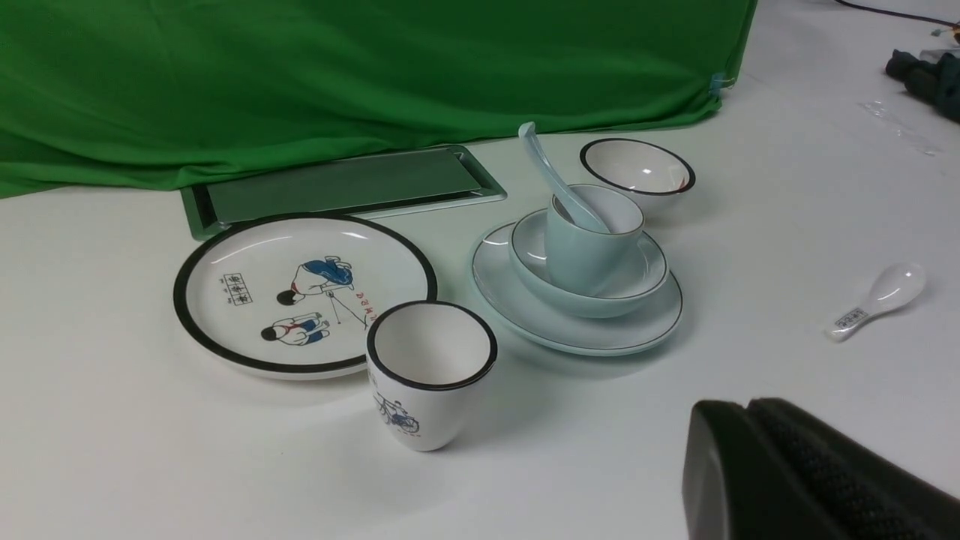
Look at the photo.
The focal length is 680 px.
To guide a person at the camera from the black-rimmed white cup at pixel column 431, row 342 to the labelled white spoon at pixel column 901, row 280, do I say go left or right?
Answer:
Right
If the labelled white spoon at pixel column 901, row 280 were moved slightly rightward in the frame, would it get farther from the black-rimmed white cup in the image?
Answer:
Yes
